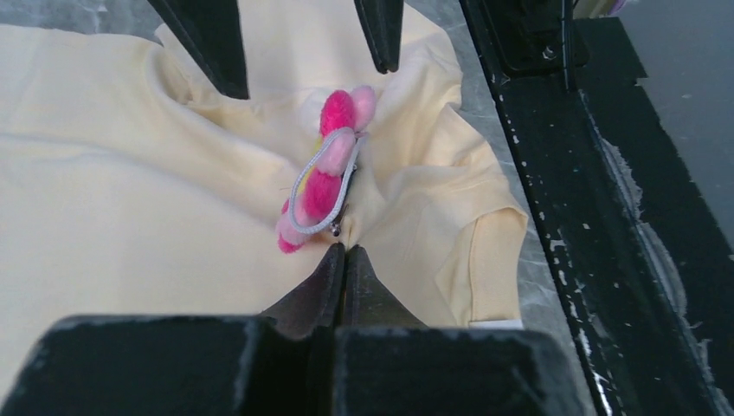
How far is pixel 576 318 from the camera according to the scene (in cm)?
23.0

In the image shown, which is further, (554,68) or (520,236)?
(554,68)

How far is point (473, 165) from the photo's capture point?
252 millimetres

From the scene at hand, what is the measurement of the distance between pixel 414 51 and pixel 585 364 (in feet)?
0.78

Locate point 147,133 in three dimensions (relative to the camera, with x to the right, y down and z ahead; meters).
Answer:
(-0.161, -0.057, 0.273)

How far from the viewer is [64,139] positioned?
0.894 ft

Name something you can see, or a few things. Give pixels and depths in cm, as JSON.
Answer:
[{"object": "brooch", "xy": [324, 178], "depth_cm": 12.6}]

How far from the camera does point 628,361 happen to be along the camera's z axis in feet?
0.72

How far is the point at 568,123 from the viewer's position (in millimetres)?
281

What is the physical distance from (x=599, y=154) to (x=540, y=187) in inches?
2.15

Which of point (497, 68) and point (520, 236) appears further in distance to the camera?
point (497, 68)

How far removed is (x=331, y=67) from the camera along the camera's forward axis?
11.79 inches

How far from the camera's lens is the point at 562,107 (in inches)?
11.26

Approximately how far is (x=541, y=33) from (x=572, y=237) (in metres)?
0.17

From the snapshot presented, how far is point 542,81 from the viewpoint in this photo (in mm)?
296

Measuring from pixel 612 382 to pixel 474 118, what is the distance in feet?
0.64

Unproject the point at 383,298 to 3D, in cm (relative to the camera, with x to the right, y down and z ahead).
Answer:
(0.4, 2.1, 9.0)

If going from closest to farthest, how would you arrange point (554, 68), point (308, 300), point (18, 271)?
point (308, 300) → point (18, 271) → point (554, 68)
